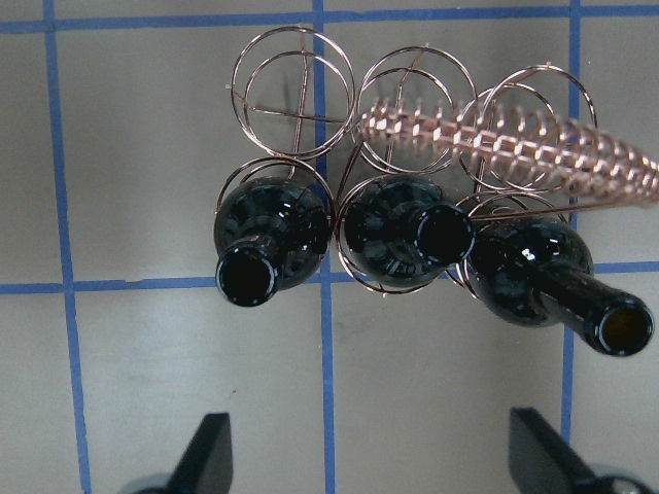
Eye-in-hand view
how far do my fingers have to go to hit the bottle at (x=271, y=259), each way 37 millimeters left, 51 millimeters up and 37 millimeters forward
